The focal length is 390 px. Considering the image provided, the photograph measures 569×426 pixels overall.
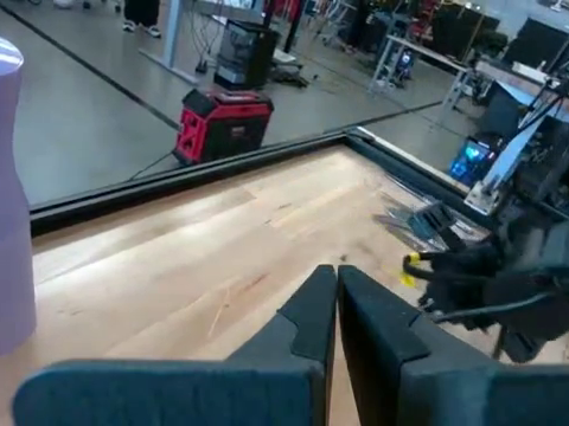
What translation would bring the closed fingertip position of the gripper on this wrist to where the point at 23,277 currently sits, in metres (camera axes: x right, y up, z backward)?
(-0.186, -0.022, -0.148)

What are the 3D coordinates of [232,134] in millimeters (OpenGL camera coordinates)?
(-280, 432, -2125)

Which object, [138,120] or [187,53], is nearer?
[138,120]

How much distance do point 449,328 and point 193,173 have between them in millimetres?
382

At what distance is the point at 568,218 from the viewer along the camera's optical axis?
27.8 cm

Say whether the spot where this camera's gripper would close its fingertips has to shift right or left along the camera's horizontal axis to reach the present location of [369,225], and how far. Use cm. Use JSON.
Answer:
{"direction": "right", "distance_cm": 11.6}

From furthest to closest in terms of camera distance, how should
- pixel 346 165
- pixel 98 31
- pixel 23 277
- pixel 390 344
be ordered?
pixel 98 31, pixel 346 165, pixel 23 277, pixel 390 344

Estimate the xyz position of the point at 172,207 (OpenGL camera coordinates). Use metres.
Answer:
(-0.137, 0.007, -0.478)

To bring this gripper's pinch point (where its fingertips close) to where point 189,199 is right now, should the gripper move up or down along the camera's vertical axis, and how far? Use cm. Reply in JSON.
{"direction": "up", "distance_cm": 3.8}

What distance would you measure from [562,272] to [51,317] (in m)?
0.38

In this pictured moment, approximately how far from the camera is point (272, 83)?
382.8 cm

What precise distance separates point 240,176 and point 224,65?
320.5cm

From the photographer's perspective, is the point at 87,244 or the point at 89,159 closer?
the point at 87,244

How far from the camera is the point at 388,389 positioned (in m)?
0.06

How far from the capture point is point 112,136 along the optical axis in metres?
2.18

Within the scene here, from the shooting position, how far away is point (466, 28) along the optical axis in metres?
4.31

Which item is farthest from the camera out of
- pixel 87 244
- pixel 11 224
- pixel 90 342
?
pixel 87 244

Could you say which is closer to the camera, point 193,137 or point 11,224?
point 11,224

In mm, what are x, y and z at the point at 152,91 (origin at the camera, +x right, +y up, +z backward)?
(-981, 905, -2904)

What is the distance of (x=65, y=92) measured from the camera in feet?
8.03

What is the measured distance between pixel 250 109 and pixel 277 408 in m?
2.18

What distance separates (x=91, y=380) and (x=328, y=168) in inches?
27.52

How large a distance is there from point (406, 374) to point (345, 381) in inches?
12.37

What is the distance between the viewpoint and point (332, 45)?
528.3 centimetres

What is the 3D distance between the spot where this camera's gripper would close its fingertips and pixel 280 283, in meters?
0.32

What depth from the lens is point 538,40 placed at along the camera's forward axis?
3753mm

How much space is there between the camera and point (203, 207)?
1.630 ft
